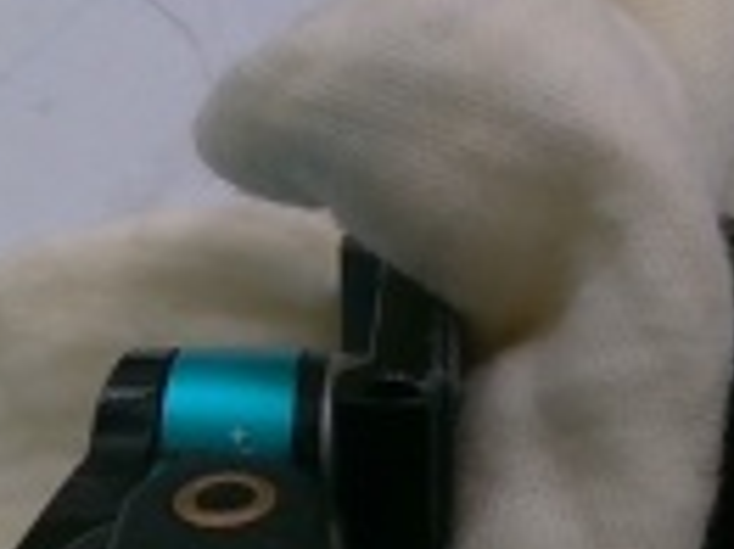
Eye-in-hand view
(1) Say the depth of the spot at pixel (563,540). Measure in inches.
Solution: 3.2
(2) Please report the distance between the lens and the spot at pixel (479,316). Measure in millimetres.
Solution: 85
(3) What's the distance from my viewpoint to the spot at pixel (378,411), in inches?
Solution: 3.0
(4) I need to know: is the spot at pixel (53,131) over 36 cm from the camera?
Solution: no
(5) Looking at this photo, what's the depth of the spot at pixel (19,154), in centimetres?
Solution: 20.3
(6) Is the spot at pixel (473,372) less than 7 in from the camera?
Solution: yes
